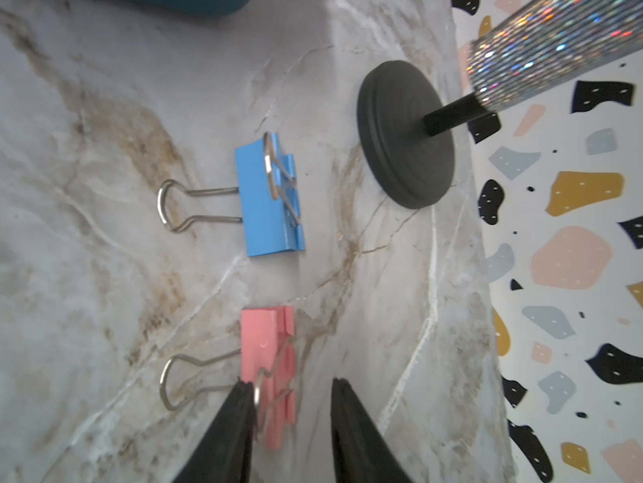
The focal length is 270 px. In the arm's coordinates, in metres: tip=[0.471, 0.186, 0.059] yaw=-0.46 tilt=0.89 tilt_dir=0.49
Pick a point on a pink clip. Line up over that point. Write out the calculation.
Pink clip: at (267, 338)
Spot straight below the gripper: (267, 381)
Gap right in the picture ≈ 0.001 m
Gap up in the picture ≈ 0.015 m
Picture right, in the arm's axes = (cos(yaw), sin(yaw)) = (cos(-0.46), sin(-0.46)) = (0.896, -0.444)
Picture up, in the arm's axes = (-sin(yaw), cos(yaw)) = (0.444, 0.896)
Move = gap right × picture right + gap up × picture up = 0.001 × (0.896, -0.444) + 0.015 × (0.444, 0.896) = (0.008, 0.013) m
Target = tip + move = (0.471, 0.186) + (0.008, 0.013) = (0.479, 0.199) m
Length of the move = √(0.008² + 0.013²) = 0.015 m
Lined up before the move (within 0.02 m)? 0.015 < 0.02, so yes
